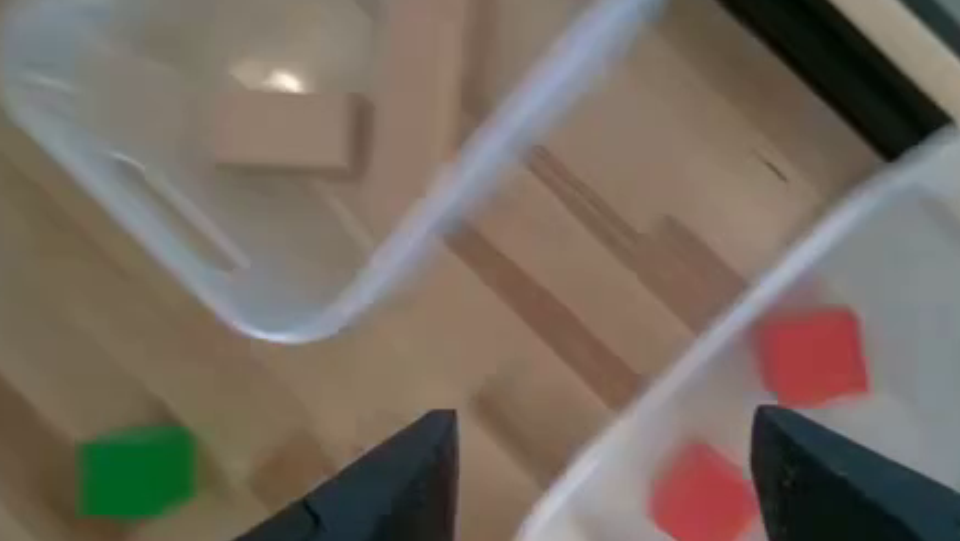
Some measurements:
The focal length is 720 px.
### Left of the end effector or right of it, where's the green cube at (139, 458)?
left

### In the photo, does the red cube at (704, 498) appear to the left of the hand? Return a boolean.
false

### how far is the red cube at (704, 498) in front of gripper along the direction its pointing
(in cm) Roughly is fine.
12 centimetres

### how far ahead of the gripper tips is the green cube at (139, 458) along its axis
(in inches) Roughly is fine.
6 inches

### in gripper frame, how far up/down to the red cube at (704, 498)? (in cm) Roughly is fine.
down 10 centimetres

